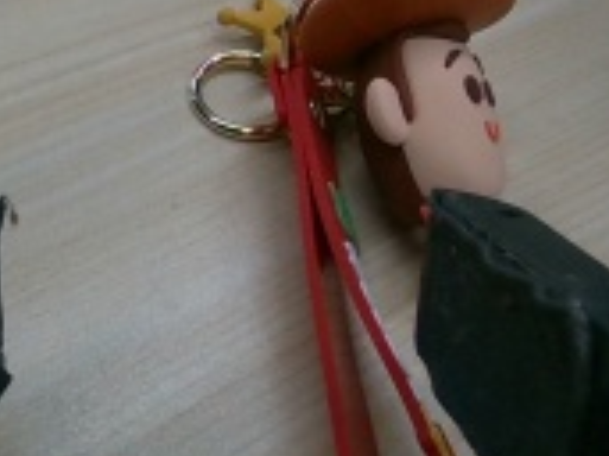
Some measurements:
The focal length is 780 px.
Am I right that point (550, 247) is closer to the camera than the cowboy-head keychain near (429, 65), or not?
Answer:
yes
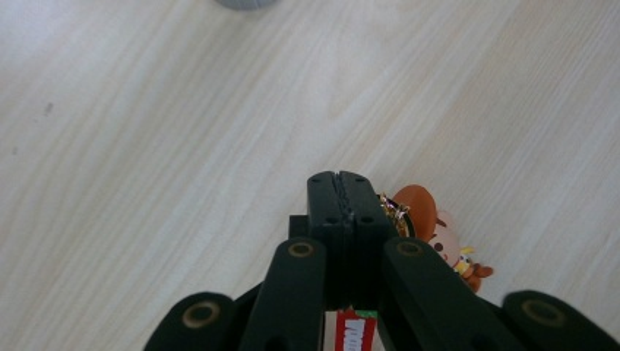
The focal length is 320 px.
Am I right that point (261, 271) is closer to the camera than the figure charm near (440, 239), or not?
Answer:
no
